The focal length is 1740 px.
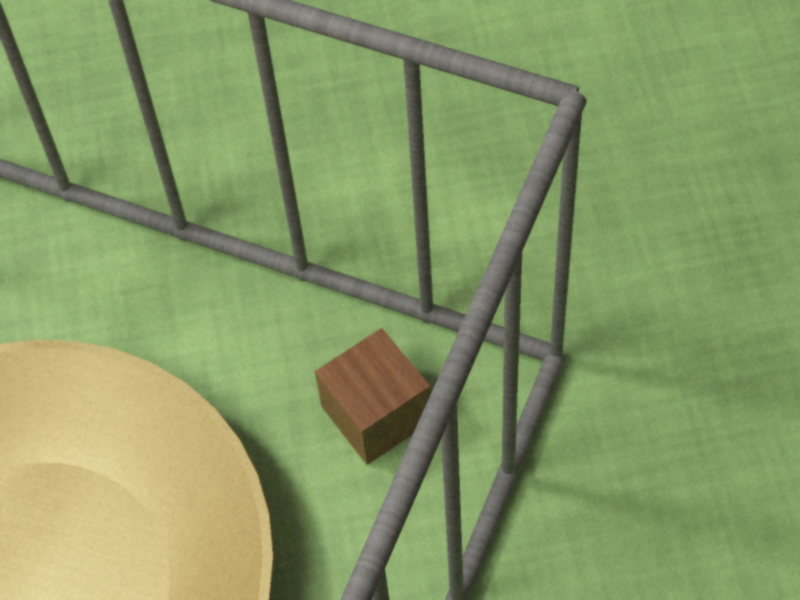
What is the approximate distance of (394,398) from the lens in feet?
1.805

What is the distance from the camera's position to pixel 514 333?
473 millimetres

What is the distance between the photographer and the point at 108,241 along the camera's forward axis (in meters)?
0.615

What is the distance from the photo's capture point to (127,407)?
56.4 centimetres

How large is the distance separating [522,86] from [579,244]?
0.523 feet

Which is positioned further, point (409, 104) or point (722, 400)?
point (722, 400)

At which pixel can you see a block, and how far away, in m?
(373,395), 0.551 m

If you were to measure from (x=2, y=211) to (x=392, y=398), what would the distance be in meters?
0.170

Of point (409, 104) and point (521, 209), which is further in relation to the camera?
point (409, 104)

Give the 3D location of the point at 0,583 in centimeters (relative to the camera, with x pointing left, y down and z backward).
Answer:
(12.6, 9.0, -55.0)

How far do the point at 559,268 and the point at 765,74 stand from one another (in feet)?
0.520

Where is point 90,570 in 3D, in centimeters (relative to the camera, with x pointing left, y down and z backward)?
(9.8, 8.6, -55.0)

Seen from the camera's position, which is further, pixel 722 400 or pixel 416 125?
pixel 722 400

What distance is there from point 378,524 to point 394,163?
0.252 m

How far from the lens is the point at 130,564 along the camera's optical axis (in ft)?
1.807

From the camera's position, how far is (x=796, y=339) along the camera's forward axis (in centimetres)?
58.4

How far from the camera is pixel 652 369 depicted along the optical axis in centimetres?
58.1

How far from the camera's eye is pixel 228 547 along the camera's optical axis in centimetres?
53.9
